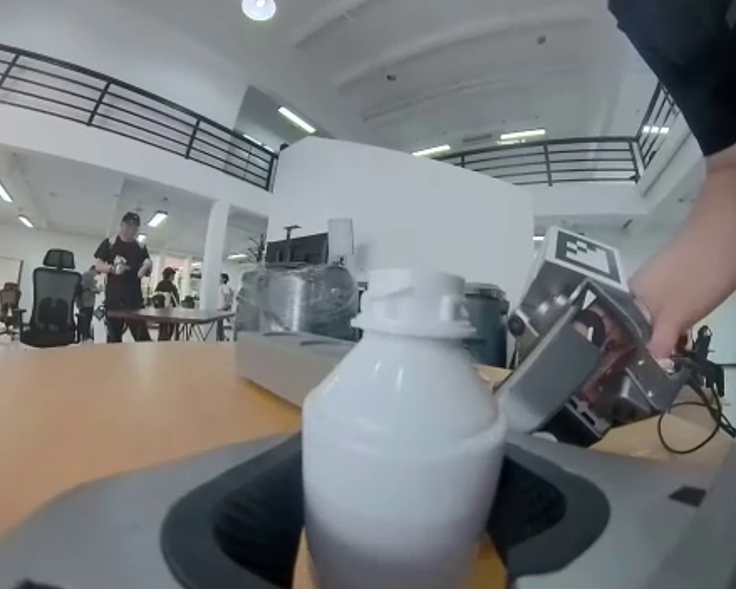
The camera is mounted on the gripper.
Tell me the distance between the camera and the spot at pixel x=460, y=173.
3.48 metres
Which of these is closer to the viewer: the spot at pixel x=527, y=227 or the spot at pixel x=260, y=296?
the spot at pixel x=260, y=296
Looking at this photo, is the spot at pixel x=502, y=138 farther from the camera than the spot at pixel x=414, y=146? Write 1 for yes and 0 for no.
0
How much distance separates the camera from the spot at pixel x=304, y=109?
6.77 metres
